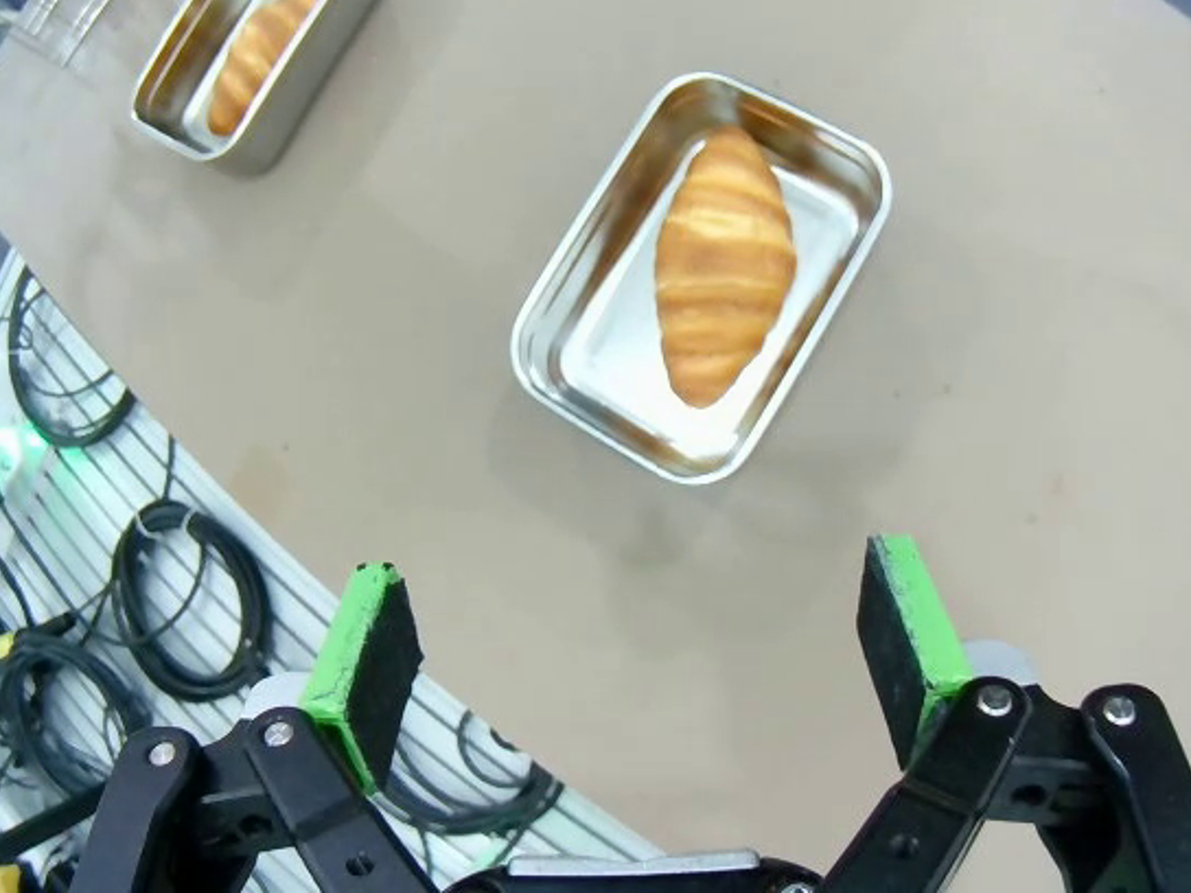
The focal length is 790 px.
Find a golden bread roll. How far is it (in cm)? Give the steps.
Position in the image: (725, 257)
Edges: (672, 385), (765, 163)
Size in the image = √((765 - 672)² + (385 - 163)²) = 241 px
Actual size ≈ 12.4 cm
Depth = focal length × actual size / size in the image = 790 × 12.4 / 241 = 40.6 cm
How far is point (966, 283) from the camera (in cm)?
39.6
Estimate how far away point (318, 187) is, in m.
0.477
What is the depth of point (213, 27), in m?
0.482
